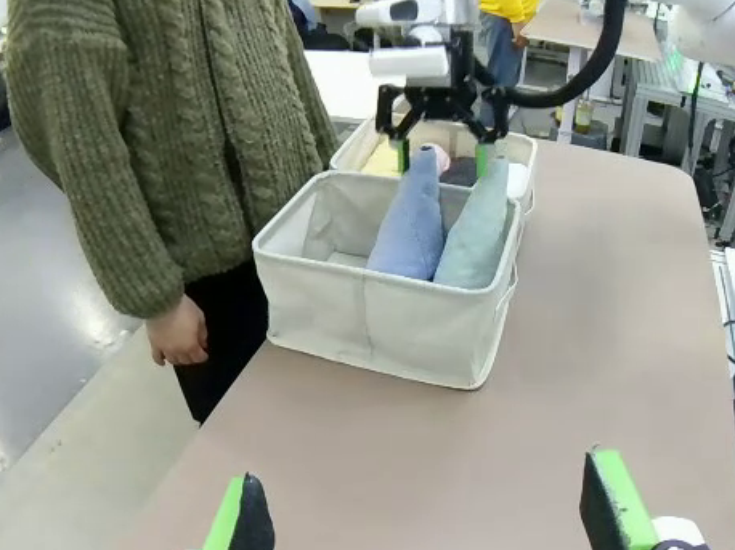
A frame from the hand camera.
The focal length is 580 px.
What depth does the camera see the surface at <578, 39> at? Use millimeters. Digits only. 2030
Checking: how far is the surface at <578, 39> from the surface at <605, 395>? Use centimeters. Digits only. 182.7
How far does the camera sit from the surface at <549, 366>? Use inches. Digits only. 26.8
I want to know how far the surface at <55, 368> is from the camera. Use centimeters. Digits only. 190.0
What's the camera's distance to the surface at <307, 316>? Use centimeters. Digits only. 66.9
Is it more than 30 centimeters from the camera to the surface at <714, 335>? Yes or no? yes
